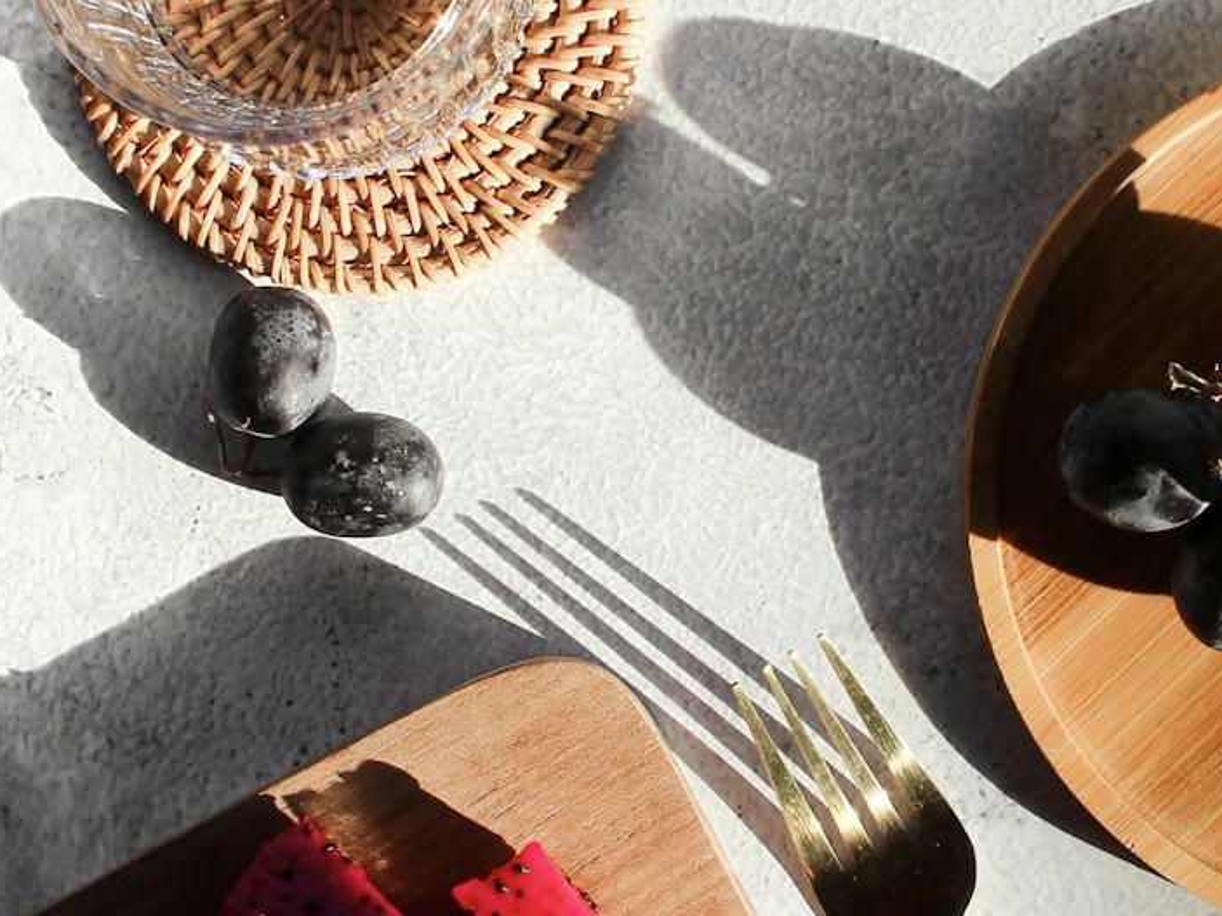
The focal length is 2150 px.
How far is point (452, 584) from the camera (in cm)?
37.5
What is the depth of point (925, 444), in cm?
37.8
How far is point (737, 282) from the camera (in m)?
0.377
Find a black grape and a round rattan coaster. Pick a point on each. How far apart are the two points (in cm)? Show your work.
Black grape: pixel (1141, 458), depth ~ 32.3 cm
Round rattan coaster: pixel (482, 155), depth ~ 36.4 cm
Offset across the image ~ 11.9 cm
Depth offset = 36.4 - 32.3 = 4.1 cm
Total distance = sqrt(offset across the image**2 + depth offset**2) = sqrt(11.9**2 + 4.1**2) = 12.6 cm
